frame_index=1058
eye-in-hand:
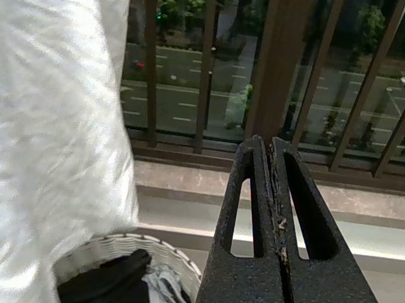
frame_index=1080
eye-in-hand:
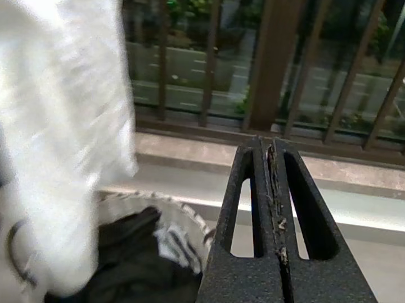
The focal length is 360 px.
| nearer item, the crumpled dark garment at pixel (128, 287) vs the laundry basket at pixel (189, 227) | crumpled dark garment |
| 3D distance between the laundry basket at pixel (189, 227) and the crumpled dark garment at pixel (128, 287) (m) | 0.19 |
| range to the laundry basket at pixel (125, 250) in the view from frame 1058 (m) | 0.78 |
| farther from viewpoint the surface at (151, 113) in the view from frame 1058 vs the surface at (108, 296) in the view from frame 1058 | surface at (151, 113) in the view from frame 1058 |
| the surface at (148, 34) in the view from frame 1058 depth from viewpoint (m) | 0.84 |
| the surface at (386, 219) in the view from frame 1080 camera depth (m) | 1.13 |
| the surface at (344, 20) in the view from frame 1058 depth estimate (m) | 0.75 |
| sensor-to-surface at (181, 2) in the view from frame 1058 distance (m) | 0.79 |
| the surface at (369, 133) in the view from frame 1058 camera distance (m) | 0.92 |
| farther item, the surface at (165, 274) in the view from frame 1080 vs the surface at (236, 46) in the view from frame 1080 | surface at (236, 46) in the view from frame 1080 |
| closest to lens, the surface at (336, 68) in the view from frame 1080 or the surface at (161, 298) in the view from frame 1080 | surface at (161, 298) in the view from frame 1080 |
